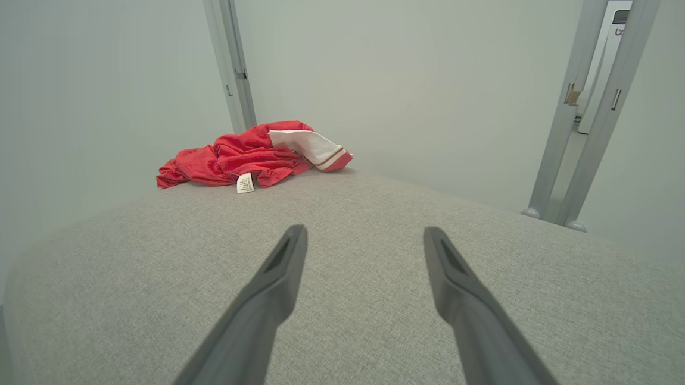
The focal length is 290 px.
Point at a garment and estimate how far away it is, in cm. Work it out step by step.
Position in the image: (279, 149)
Edges: (156, 182), (327, 139)
Apparent size = √((327 − 156)² + (182 − 139)²) = 176 px
Physical size ≈ 32.2 cm
Depth = focal length × physical size ÷ apparent size = 290 × 32.2 ÷ 176 = 53.1 cm
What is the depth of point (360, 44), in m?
0.74
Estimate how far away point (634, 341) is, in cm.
21.5
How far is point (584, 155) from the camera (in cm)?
55.8
